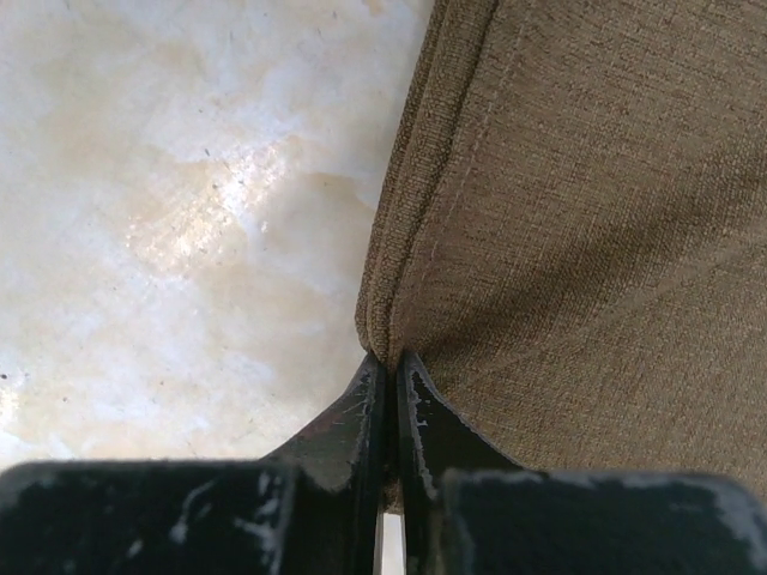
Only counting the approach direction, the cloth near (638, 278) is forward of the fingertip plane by 2 centimeters.
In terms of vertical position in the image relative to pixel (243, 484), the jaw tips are further up.
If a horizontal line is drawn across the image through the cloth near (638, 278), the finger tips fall below it.
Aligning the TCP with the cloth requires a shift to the right.
